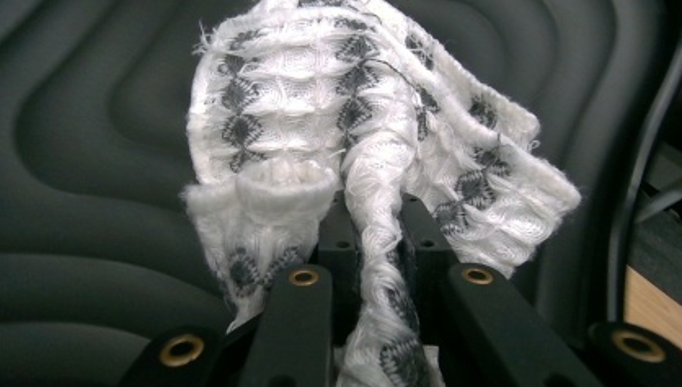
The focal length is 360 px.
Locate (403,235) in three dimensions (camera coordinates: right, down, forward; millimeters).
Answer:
(16, 11, 88)

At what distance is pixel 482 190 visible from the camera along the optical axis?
128 mm

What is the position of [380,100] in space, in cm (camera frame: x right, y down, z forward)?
(1.3, -3.0, 11.5)

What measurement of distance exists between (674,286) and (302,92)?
75.84 inches

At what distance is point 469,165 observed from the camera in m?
0.132

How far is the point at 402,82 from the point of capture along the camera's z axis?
123 mm

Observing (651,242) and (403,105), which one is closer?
(403,105)

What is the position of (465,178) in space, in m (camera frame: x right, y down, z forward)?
(0.046, -0.005, 0.131)

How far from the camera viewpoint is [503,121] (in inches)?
5.77

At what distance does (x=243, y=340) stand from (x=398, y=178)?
60mm

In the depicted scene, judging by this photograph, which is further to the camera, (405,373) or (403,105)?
(403,105)

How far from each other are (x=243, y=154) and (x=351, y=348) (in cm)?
6.7

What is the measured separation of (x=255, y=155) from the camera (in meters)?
0.112

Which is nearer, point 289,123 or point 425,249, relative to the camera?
point 425,249

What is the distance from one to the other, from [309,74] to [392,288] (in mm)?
74

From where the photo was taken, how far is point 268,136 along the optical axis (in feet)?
0.371

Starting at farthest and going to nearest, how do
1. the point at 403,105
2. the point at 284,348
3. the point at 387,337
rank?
the point at 403,105 → the point at 387,337 → the point at 284,348

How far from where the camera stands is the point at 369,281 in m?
0.082

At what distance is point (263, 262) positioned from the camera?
0.306 ft

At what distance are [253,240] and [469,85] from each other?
0.111 m

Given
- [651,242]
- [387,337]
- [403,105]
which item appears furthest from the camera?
[651,242]

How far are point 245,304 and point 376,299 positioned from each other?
0.036 metres

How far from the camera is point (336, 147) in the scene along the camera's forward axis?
0.385 ft
